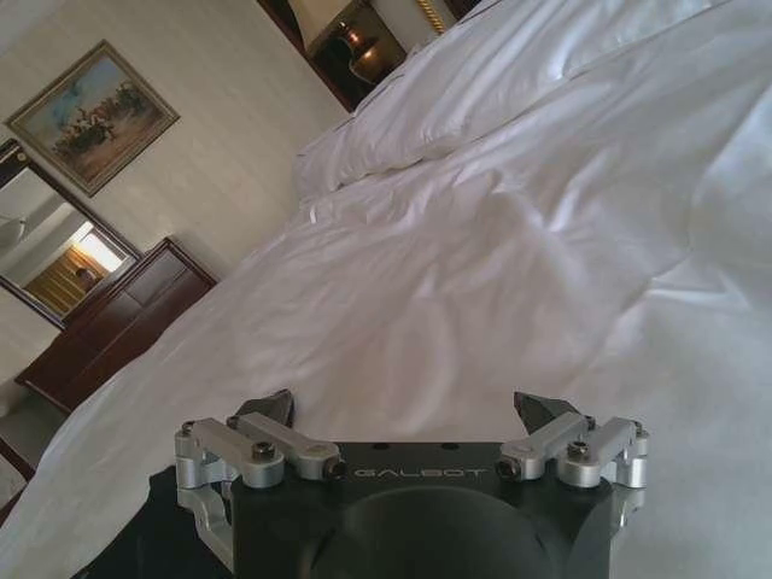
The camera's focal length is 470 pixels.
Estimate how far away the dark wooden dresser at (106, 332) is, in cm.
262.9
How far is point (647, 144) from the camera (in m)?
0.294
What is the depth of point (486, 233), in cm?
38.6
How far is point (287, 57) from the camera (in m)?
3.309
